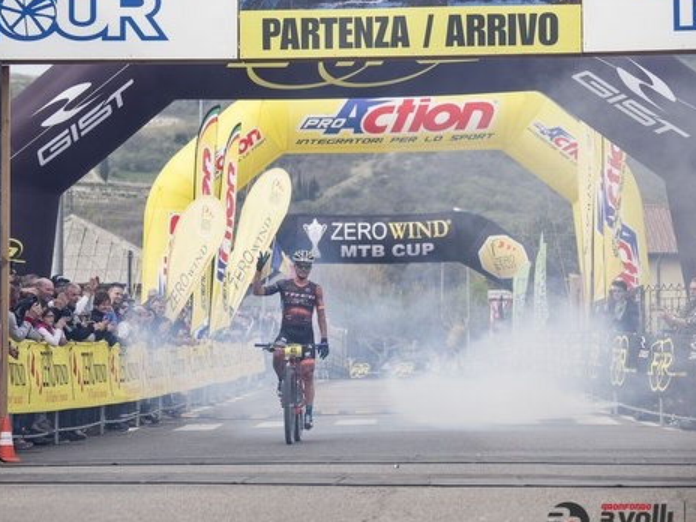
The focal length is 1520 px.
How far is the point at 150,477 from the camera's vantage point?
39.3ft

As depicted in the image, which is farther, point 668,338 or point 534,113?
point 534,113

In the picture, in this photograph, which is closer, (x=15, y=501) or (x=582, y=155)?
(x=15, y=501)

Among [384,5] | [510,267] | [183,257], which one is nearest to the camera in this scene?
[384,5]

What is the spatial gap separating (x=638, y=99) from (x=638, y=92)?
9 centimetres

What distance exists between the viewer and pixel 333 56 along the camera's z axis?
13707mm

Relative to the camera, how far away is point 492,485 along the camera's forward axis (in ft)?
36.4

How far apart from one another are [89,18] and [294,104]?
10.3 metres

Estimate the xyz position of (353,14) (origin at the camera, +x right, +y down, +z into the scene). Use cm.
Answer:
(5, -223, 1371)

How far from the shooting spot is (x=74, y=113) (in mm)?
17319

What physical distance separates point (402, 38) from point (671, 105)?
176 inches

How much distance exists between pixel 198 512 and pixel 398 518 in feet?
4.25

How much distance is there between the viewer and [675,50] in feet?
44.7

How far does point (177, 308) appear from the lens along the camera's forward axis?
23218mm

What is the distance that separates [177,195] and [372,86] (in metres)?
8.72

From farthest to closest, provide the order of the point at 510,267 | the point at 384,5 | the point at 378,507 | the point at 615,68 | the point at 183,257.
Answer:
the point at 510,267 → the point at 183,257 → the point at 615,68 → the point at 384,5 → the point at 378,507

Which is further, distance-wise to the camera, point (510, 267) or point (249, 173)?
point (510, 267)

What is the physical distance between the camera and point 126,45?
1385 centimetres

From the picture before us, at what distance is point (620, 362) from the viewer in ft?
73.2

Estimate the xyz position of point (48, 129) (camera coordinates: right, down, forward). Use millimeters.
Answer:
(-3426, -1503, 17380)

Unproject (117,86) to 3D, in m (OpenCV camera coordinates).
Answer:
(-2.65, -2.01, 17.45)

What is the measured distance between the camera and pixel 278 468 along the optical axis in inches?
504

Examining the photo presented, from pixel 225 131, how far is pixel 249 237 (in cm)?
305
